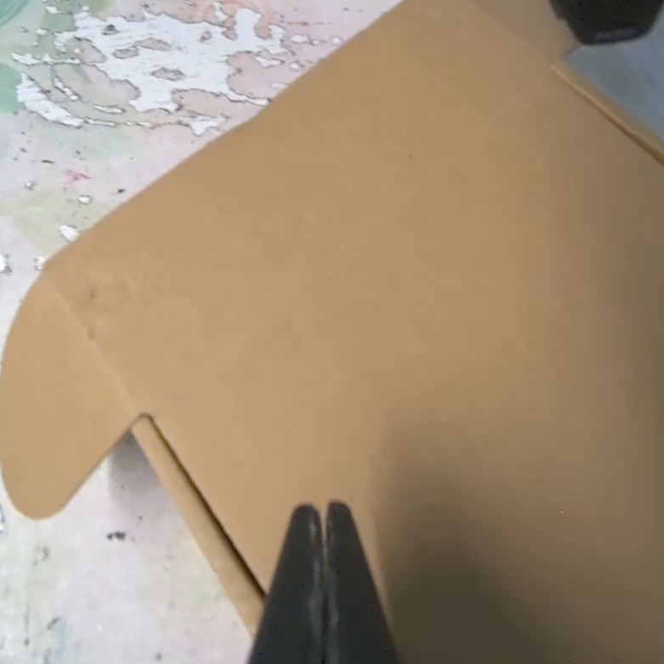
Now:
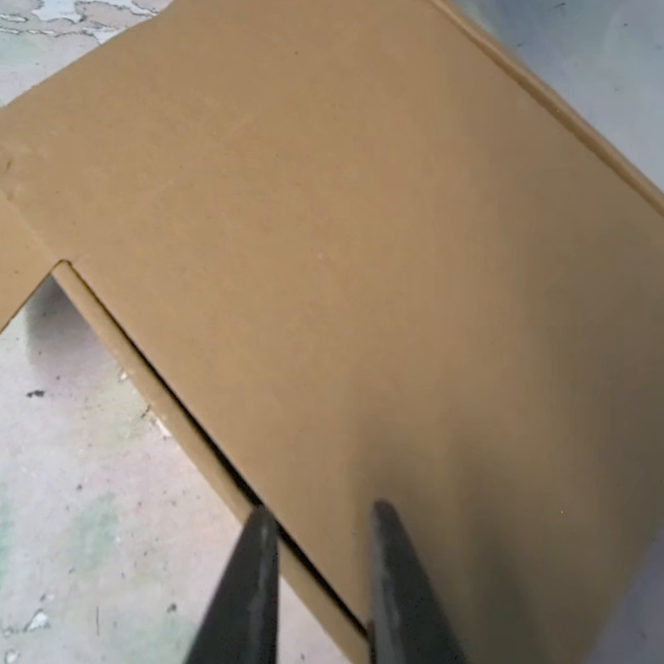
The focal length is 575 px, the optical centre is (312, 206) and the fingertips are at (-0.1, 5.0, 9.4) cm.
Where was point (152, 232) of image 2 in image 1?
[247, 384]
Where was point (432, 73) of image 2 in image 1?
[580, 180]
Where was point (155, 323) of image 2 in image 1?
[243, 498]
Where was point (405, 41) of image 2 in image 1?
[544, 141]
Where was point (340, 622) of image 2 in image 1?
out of view
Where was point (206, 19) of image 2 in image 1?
[307, 119]
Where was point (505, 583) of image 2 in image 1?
out of view
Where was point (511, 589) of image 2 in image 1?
out of view
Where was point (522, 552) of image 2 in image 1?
out of view
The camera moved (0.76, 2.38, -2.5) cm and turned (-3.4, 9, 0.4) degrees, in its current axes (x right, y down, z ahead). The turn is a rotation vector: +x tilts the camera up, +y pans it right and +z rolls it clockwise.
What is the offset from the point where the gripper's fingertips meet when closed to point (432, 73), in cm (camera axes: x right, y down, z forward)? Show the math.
Match in image 1: (580, 180)
Lens distortion: small, but non-square pixels can throw off triangulation
Depth by eye ≈ 19.0 cm
Right of the camera ≈ 4.0 cm
Down from the camera ≈ -4.1 cm
From the fingertips = (right, down, depth) − fingertips = (4.0, -4.1, 19.0) − (-0.1, 5.0, 9.4) = (4.1, -9.1, 9.6) cm
If I closed now, would that point be between the fingertips? no
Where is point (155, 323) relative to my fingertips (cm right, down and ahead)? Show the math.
Match in image 1: (243, 498)
Lens distortion: small
Without the rotation = (243, 498) rotated by (3.4, -9, -0.4) degrees = (154, 465)
Shift in y = 465 − 323 = 142 px
Pixels from centre = 465 − 206 = 259 px
Depth = (focal length × move down − pixels from centre × move ahead) ÷ shift = (575 × 2.38 − 259 × (-2.5)) ÷ 142 = (1368.5 − (-647.5)) ÷ 142 = 2016 ÷ 142 = 14.2 cm
Right of the camera ≈ -3.9 cm
Down from the camera ≈ 2.7 cm
From the fingertips = (right, down, depth) − fingertips = (-3.9, 2.7, 14.2) − (-0.1, 5.0, 9.4) = (-3.8, -2.3, 4.8) cm
If I closed now, would that point be between the fingertips? no
